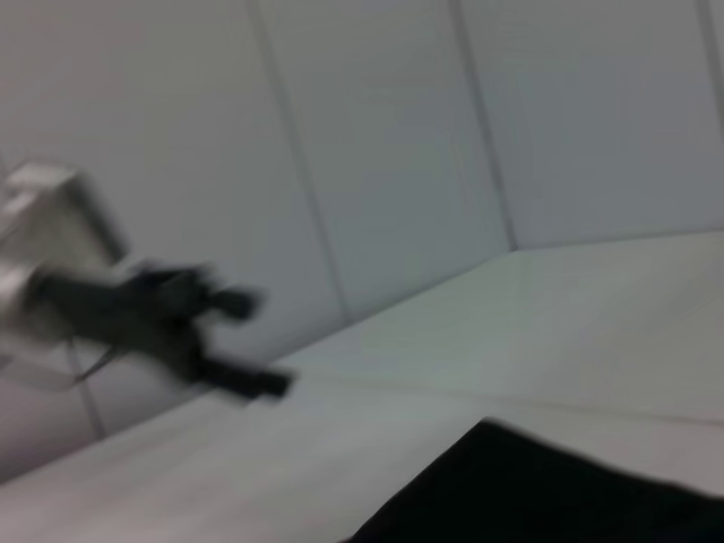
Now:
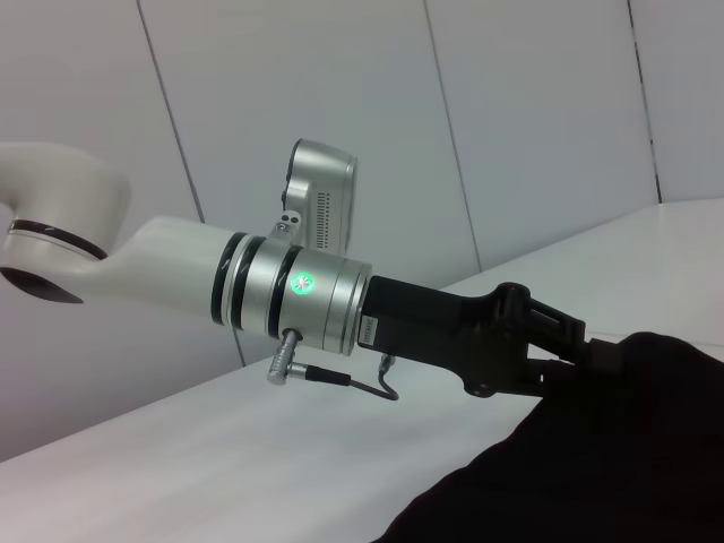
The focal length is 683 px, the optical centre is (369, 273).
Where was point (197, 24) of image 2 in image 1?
[34, 87]
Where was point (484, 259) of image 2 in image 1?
[349, 311]
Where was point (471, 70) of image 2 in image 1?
[327, 129]
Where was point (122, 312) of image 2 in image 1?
out of view
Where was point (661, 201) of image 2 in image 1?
[512, 249]
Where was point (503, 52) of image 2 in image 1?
[358, 112]
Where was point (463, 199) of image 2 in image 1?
[325, 254]
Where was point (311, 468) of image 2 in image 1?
out of view
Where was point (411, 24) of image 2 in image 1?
[265, 85]
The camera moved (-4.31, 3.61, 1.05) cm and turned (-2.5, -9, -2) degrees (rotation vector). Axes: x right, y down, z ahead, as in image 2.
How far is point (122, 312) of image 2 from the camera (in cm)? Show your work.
Match in image 1: out of view, so can't triangulate
Depth by eye ≈ 80.4 cm
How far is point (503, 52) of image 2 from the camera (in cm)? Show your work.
Match in image 1: (358, 112)
Lens distortion: small
Corrected for the turn = (358, 112) rotated by (2.5, 9, 2) degrees = (473, 80)
Parallax in x = 473 − 503 = -30 px
Pixels from centre = 473 − 369 = 104 px
Depth = (focal length × move right − pixels from centre × move ahead) ÷ parallax = (683 × (-4.31) − 104 × 1.05) ÷ (-30) = (-2943.73 − 109.2) ÷ (-30) = -3052.93 ÷ (-30) = 101.8 cm
